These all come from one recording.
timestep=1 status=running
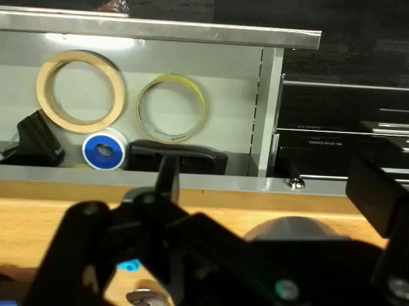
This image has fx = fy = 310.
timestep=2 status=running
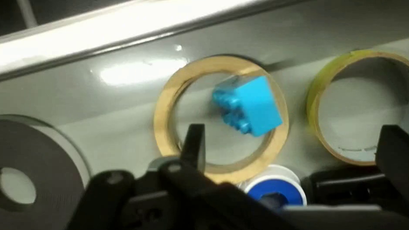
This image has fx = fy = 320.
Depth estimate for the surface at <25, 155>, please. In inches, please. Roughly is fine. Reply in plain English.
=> Relative to the camera, the surface at <25, 155> sits at a depth of 10in.
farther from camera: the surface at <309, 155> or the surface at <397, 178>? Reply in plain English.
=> For the surface at <309, 155> versus the surface at <397, 178>, the deeper object is the surface at <309, 155>.
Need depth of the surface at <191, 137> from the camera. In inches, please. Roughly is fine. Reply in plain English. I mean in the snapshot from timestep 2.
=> The surface at <191, 137> is at a depth of 6in.
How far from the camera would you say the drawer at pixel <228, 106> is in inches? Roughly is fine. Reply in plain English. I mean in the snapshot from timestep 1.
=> The drawer at pixel <228, 106> is at a depth of 15in.
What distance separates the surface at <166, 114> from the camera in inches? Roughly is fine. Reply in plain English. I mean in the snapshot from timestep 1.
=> The image puts the surface at <166, 114> at a depth of 15in.
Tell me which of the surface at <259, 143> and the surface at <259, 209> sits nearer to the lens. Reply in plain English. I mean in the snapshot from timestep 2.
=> Of the two, the surface at <259, 143> and the surface at <259, 209>, the one nearest the camera is the surface at <259, 209>.
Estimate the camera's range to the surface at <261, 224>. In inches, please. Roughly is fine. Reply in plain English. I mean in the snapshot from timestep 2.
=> The depth of the surface at <261, 224> is 3in.
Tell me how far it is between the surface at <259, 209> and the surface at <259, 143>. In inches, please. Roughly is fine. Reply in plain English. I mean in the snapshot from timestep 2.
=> The actual distance between the surface at <259, 209> and the surface at <259, 143> is close to 6in.
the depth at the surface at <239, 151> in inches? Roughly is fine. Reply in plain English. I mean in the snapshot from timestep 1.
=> The z-distance from the camera to the surface at <239, 151> is 16in.
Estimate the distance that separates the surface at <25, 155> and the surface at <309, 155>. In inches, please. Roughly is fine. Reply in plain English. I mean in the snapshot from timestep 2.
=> Taking depth into account, the surface at <25, 155> and the surface at <309, 155> are 9in apart.
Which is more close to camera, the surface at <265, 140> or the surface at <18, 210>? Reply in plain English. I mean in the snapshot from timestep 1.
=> Comparing the surface at <265, 140> and the surface at <18, 210>, the smaller distance from the camera belongs to the surface at <18, 210>.
